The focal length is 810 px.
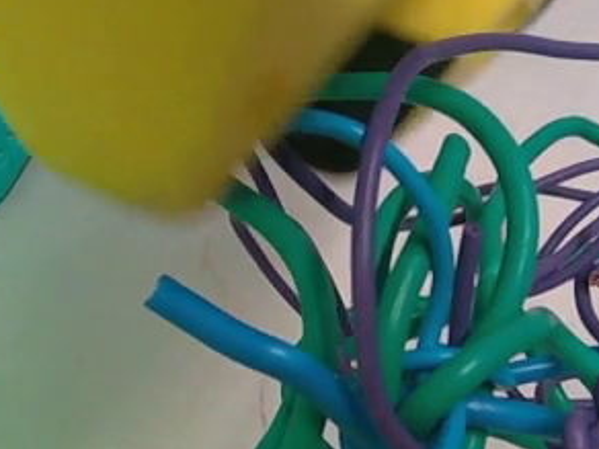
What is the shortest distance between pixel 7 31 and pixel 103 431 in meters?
0.199

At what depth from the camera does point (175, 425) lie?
0.224 meters

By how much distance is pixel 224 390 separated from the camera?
0.227 metres

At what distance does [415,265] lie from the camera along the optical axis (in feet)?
0.278

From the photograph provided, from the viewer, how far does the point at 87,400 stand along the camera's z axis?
0.235 meters

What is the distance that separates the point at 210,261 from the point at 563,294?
107 mm

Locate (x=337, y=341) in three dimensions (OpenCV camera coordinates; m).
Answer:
(0.004, 0.012, 0.084)

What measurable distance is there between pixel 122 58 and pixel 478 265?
0.179ft

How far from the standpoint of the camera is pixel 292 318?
0.781 ft

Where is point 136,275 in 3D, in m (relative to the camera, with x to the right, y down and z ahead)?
(-0.053, 0.017, 0.260)

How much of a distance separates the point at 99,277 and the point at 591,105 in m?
0.169

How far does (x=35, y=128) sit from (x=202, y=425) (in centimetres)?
18.1

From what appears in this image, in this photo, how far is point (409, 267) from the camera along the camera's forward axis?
0.084 m

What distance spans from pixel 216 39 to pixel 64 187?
266 millimetres

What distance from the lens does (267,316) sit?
0.240m

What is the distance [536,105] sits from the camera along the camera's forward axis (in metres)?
0.268

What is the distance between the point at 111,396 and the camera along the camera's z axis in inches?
9.22

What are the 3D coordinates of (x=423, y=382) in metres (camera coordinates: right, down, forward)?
(0.012, 0.016, 0.079)
